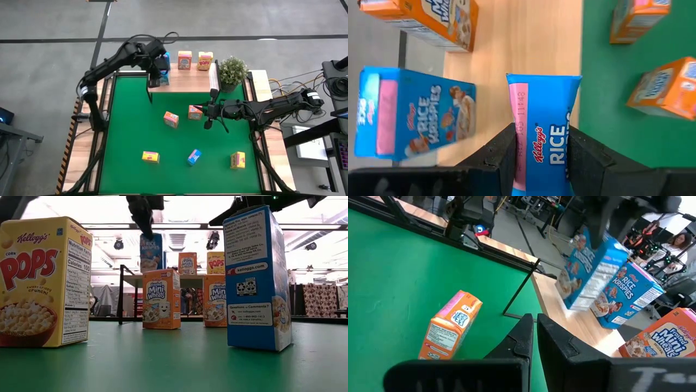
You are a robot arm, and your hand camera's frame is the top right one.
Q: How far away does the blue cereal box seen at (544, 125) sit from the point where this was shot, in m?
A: ~0.09 meters
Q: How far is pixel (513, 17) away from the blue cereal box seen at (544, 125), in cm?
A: ~20 centimeters
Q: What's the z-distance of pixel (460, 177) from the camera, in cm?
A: ~4 centimeters
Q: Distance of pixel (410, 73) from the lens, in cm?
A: ~14 centimeters
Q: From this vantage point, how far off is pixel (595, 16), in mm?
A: ~361 millimeters
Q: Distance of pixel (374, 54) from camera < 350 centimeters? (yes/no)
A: Yes
